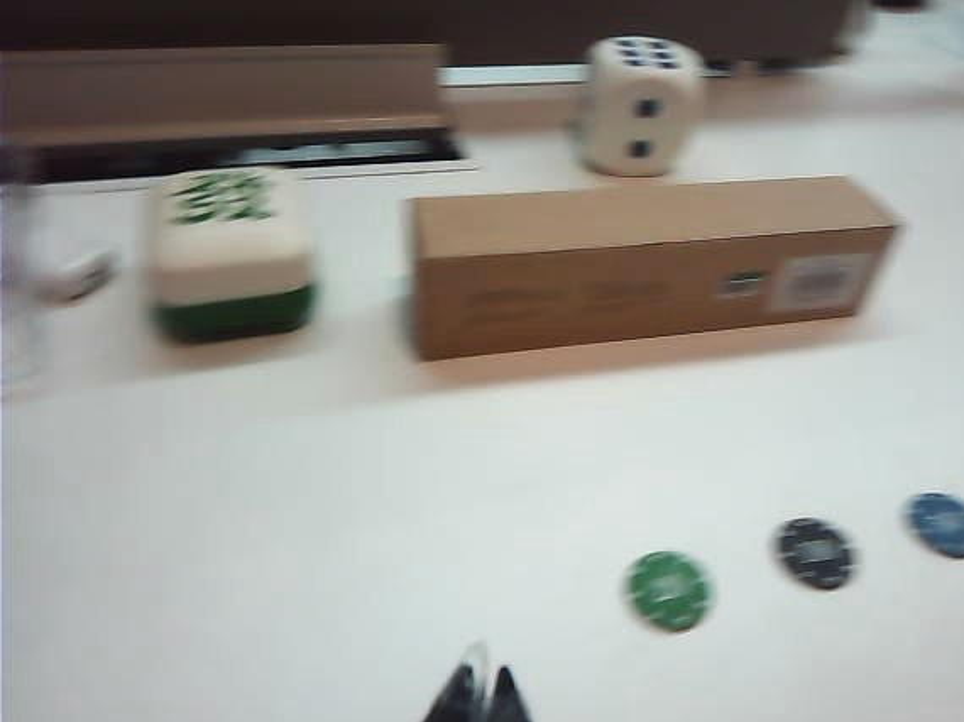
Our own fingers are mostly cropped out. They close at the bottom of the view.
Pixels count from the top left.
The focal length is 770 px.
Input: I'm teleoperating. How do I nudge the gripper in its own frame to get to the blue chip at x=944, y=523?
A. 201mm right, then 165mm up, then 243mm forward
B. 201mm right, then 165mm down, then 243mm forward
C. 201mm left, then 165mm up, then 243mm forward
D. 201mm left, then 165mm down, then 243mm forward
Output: B
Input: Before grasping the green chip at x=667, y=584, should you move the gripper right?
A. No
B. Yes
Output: B
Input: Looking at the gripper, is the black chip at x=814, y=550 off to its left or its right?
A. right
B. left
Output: A
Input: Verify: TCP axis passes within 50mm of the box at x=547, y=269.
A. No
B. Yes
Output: A
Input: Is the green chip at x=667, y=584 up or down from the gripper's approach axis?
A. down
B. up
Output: A
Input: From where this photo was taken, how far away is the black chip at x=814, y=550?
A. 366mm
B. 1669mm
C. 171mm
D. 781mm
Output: A
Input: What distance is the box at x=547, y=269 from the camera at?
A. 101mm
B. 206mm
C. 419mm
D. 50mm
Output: C
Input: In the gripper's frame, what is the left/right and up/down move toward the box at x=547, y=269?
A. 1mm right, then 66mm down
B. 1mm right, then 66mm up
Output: A
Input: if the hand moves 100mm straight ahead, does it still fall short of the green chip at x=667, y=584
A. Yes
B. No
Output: A
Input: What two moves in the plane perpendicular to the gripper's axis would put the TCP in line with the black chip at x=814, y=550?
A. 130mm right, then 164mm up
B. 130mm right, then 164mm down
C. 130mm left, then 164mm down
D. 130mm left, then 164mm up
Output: B
